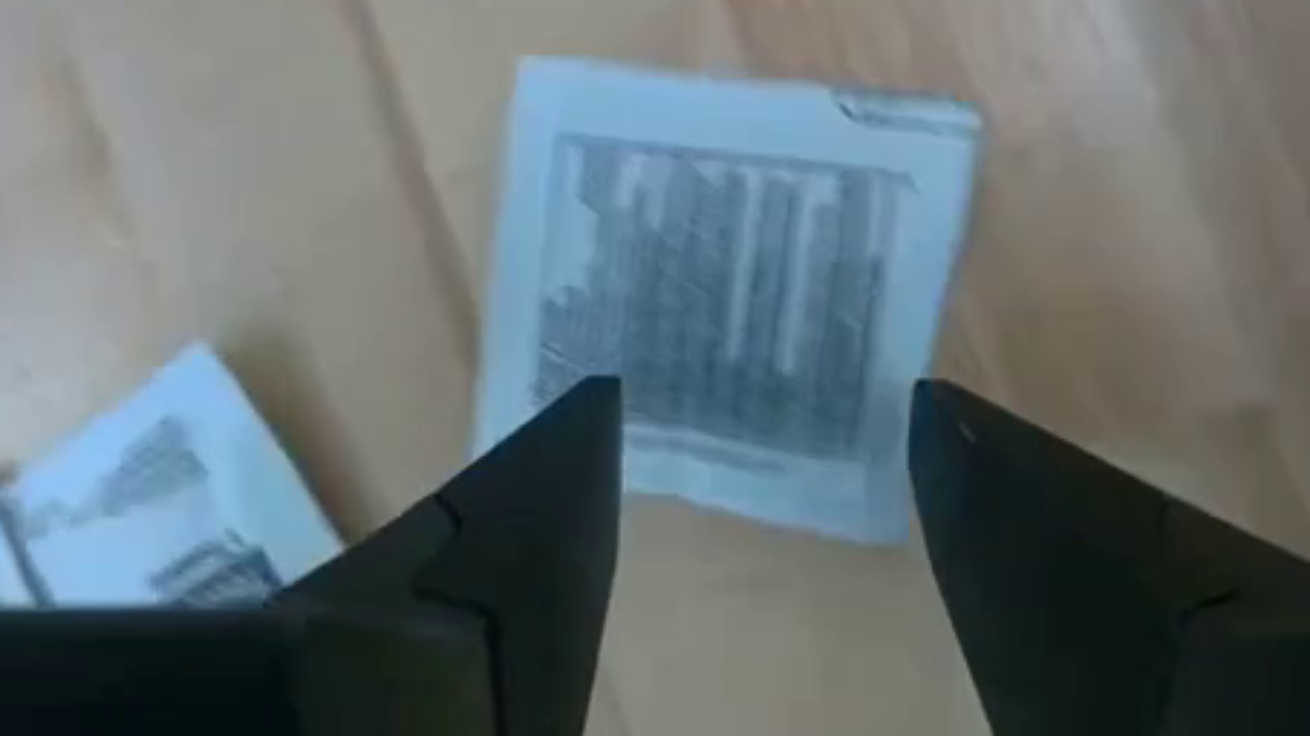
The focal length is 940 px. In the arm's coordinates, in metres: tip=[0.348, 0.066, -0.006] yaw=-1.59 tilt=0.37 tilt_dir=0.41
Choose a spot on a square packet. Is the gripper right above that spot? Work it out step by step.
Square packet: at (722, 295)
Spot straight below the gripper: (784, 395)
Gap right in the image: about -0.007 m
Gap up in the image: about 0.012 m
Image right, in the arm's axes = (cos(yaw), sin(yaw)) = (cos(-1.59), sin(-1.59)) = (-0.019, -1.000)
Image up, in the arm's axes = (-sin(yaw), cos(yaw)) = (1.000, -0.019)
Move = gap right * image right + gap up * image up = -0.007 * (-0.019, -1.000) + 0.012 * (1.000, -0.019) = (0.012, 0.007) m
Goal = tip + move = (0.348, 0.066) + (0.012, 0.007) = (0.360, 0.073) m
Distance to move = sqrt(0.012^2 + 0.007^2) = 0.014 m
Lined up (within 0.02 m)? 0.014 < 0.02, so yes
